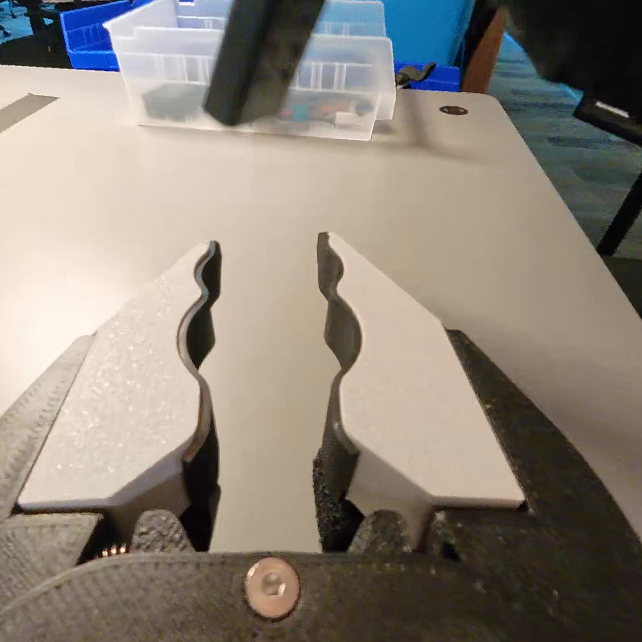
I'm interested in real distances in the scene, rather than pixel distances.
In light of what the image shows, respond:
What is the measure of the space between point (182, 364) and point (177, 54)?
0.441 metres

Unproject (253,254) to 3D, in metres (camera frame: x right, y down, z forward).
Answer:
(-0.052, -0.051, 0.315)

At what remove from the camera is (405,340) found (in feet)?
0.312

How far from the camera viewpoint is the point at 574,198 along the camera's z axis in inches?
87.89

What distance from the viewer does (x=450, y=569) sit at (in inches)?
2.24

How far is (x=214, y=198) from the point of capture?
36.8 centimetres

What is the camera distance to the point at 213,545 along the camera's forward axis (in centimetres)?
17.8

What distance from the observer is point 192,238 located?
322 mm

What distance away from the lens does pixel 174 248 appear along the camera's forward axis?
0.312 metres

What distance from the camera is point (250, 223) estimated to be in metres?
0.345

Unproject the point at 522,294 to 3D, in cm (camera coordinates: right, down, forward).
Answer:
(12.9, -2.1, 30.9)

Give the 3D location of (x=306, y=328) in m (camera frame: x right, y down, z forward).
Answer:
(-0.012, 0.002, 0.268)

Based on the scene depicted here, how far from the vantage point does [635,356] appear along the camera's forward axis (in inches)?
10.88
